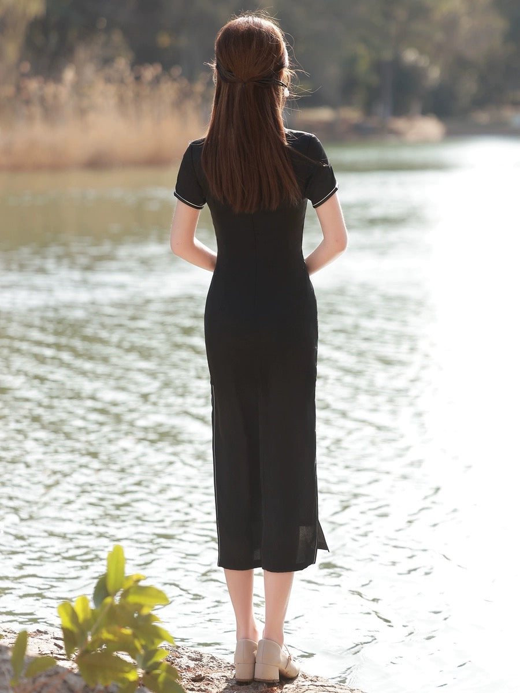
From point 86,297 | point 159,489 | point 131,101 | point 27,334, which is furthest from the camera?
point 131,101

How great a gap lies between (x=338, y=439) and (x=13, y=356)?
12.4ft

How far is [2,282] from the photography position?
17.8 meters

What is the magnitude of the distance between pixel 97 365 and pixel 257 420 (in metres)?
7.33

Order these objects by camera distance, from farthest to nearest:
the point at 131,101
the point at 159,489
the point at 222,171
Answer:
the point at 131,101 → the point at 159,489 → the point at 222,171

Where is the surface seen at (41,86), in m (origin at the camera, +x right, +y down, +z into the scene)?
(-4.58, -5.44, 44.09)

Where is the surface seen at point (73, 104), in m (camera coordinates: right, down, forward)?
(-3.58, -4.66, 40.47)

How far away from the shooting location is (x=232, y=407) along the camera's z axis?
16.2 ft

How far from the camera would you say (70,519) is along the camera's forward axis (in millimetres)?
7625

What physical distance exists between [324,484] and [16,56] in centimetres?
3719

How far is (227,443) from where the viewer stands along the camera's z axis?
16.3ft

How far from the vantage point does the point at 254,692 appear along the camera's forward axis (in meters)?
4.91

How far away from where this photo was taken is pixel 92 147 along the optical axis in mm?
40250

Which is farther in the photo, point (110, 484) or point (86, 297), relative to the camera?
point (86, 297)

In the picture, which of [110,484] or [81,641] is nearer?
[81,641]

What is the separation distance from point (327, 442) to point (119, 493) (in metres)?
1.51

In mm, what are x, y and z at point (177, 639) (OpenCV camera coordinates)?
(-226, 805, 5789)

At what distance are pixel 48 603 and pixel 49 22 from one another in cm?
6631

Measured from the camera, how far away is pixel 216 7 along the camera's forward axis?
245ft

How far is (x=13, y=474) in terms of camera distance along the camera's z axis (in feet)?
28.1

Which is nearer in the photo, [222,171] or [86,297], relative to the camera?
[222,171]

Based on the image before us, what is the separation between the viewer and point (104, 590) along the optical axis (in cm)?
387

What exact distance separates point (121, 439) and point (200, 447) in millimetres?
455
